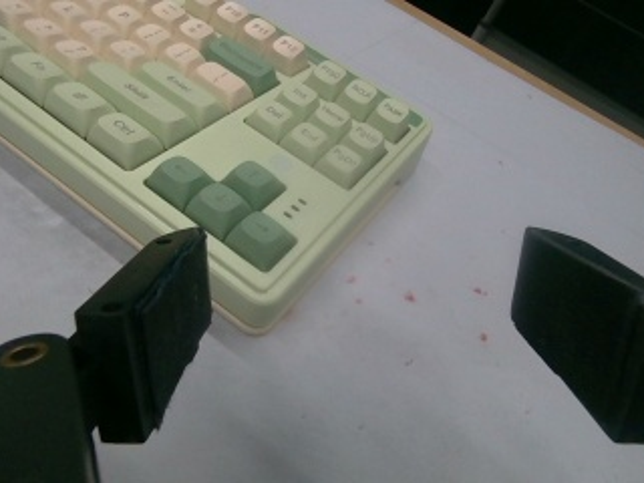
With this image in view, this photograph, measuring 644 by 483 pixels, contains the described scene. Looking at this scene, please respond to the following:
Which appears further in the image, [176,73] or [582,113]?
[582,113]

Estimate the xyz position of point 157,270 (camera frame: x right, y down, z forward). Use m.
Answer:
(-0.029, 0.005, 0.078)

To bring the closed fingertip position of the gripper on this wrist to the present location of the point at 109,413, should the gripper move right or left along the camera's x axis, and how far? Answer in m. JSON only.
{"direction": "left", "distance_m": 0.043}

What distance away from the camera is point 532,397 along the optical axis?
180 mm

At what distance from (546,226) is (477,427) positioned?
5.96 inches

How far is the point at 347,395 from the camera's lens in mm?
155

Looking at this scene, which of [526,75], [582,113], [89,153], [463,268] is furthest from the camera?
[526,75]

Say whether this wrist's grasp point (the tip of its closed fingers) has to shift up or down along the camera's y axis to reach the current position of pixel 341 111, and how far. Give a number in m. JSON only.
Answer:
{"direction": "up", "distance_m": 0.067}

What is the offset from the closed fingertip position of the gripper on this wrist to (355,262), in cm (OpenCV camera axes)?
(0.5, 0.3, 8.5)

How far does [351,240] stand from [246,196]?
0.054 metres

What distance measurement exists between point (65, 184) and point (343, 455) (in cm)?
14.2

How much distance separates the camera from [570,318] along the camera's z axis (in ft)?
0.269

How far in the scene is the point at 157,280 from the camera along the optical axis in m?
0.075

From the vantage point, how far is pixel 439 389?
0.169 m

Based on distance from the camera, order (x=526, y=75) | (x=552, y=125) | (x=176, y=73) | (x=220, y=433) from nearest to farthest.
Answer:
(x=220, y=433), (x=176, y=73), (x=552, y=125), (x=526, y=75)

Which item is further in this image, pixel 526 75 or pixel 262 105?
pixel 526 75

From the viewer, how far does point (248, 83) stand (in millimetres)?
208

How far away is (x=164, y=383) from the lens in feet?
0.244

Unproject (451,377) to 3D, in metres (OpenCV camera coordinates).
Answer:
(0.052, 0.054, 0.174)

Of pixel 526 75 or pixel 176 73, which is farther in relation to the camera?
pixel 526 75

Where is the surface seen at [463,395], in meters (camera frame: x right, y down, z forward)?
(0.056, 0.060, 0.170)

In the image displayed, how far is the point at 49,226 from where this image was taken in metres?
0.162

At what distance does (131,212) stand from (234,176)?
0.039 meters

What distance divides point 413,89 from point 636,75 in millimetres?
1440

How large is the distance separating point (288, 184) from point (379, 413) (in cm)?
9.5

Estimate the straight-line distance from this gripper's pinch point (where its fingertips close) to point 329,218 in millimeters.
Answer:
64

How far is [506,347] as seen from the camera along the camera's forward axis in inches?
7.59
